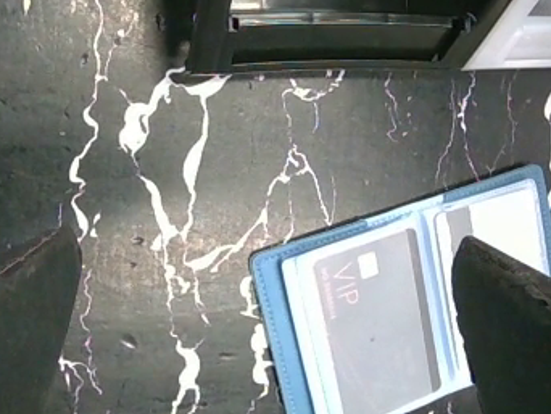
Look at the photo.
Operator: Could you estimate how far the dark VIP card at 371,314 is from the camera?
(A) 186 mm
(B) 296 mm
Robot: (B)
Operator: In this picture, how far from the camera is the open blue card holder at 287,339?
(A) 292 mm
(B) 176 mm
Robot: (A)
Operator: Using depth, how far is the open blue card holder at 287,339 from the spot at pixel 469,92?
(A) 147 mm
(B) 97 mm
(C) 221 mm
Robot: (A)
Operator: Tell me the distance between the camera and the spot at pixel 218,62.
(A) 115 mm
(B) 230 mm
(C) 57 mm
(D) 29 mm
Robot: (B)
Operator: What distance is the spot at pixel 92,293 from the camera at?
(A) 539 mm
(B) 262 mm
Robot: (B)
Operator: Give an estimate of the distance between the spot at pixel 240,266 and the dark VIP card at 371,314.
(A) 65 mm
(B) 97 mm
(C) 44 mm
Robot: (A)
